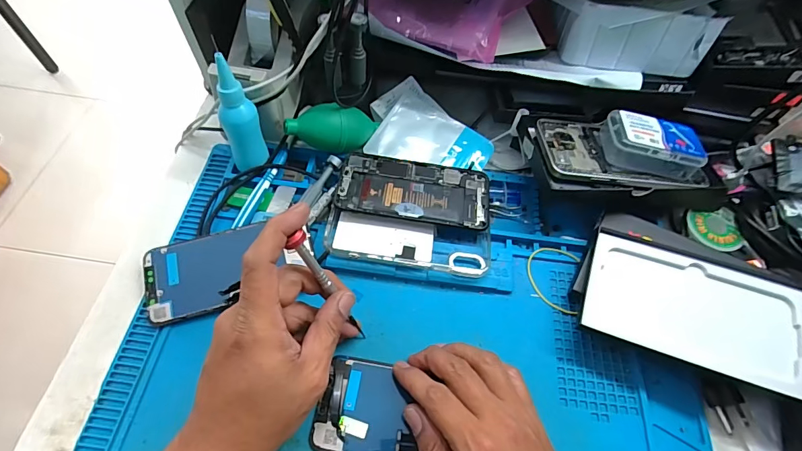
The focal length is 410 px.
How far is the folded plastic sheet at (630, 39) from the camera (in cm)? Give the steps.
Opposite edges: (552, 0), (728, 22)
Actual size across the line of sight: about 17.2 cm
Size in pixels = sqrt((728 - 552)^2 + (22 - 0)^2) = 177 px
Depth = focal length * actual size / size in pixels = 410 * 17.2 / 177 = 39.8 cm
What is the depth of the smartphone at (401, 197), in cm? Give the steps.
Opposite edges: (340, 179), (489, 202)
Actual size across the line of sight: about 14.8 cm
Size in pixels = sqrt((489 - 340)^2 + (202 - 179)^2) = 151 px
Depth = focal length * actual size / size in pixels = 410 * 14.8 / 151 = 40.2 cm
